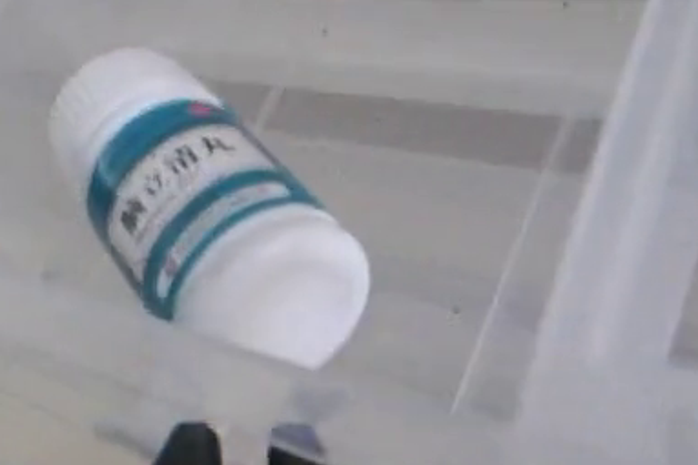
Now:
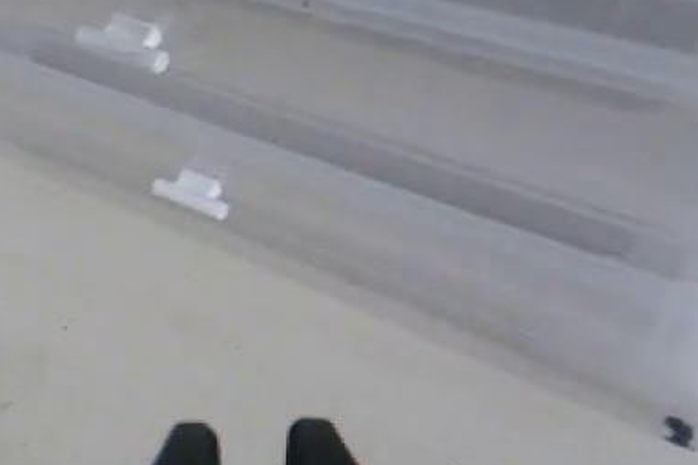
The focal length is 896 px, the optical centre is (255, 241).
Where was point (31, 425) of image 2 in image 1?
out of view
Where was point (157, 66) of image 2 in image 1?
hidden
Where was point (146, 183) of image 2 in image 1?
hidden
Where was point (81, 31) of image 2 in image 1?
hidden
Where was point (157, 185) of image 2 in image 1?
hidden
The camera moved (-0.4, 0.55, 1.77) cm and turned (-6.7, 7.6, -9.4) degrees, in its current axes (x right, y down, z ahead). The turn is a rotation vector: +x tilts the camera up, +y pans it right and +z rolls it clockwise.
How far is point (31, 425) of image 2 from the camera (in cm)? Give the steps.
Same point in image 1: out of view, so can't triangulate
Estimated depth ≈ 31.6 cm
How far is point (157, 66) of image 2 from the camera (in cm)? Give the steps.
Same point in image 1: hidden, so can't triangulate
Estimated depth ≈ 26.6 cm
